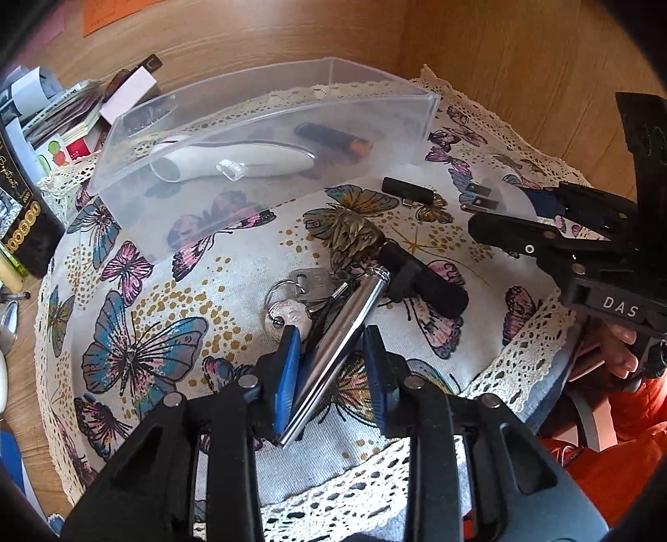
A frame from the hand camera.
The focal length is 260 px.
I'd like the distance from the camera to pixel (x=166, y=228).

13.3 cm

Of pixel (x=341, y=328) and pixel (x=244, y=392), is the latter farther from the camera? Return a boolean.

false

How far off is pixel (x=378, y=208) from whoever took this picture?

18.4 cm

Which is closer: pixel (x=533, y=148), pixel (x=249, y=232)?

pixel (x=249, y=232)

Next, the distance between pixel (x=533, y=148) and pixel (x=378, y=208).

29.1 cm

Pixel (x=409, y=165): less than 46 cm from camera? Return a boolean.

true

